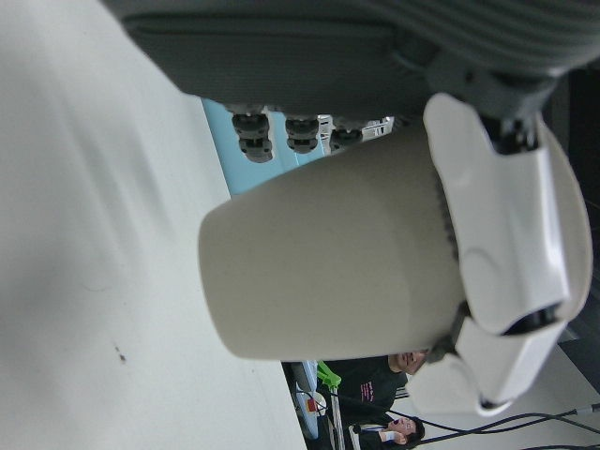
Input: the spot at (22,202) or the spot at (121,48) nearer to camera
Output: the spot at (22,202)
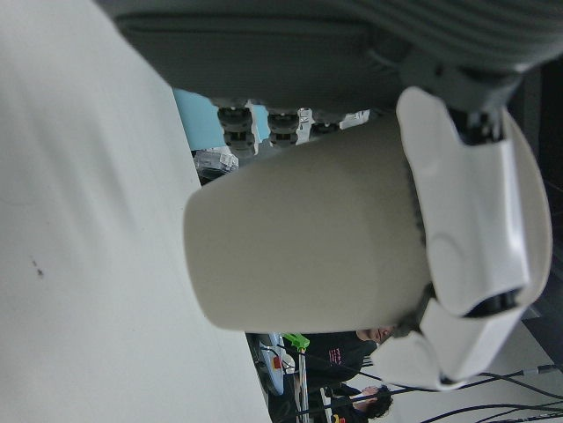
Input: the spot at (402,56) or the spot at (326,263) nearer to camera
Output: the spot at (402,56)
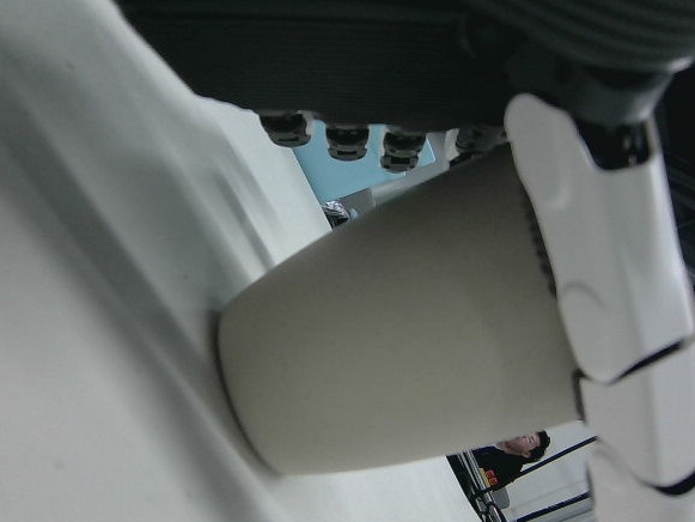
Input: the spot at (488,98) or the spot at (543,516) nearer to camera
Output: the spot at (488,98)
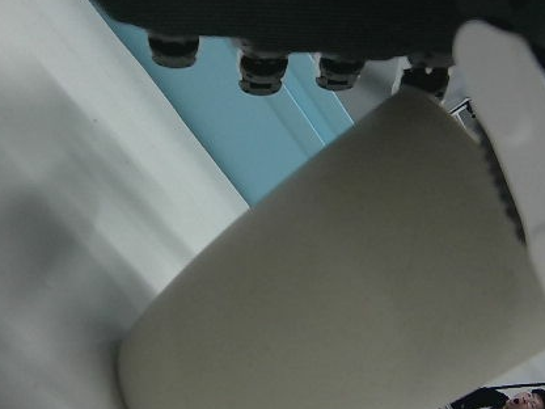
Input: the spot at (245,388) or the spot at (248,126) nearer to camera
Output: the spot at (245,388)
